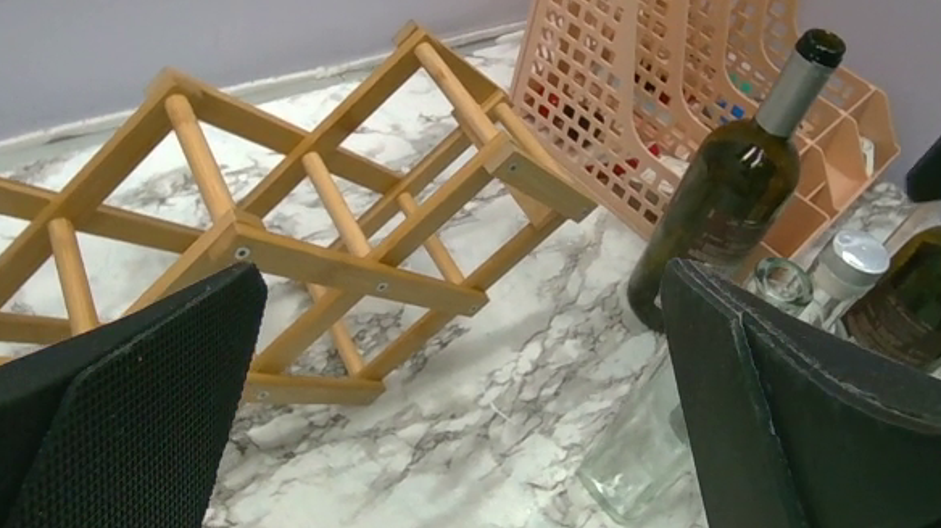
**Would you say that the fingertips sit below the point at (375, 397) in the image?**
nope

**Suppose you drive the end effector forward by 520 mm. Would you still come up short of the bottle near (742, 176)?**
nope

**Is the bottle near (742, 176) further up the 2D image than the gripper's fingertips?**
yep

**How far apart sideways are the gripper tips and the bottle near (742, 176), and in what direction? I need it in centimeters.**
right 18.0 cm

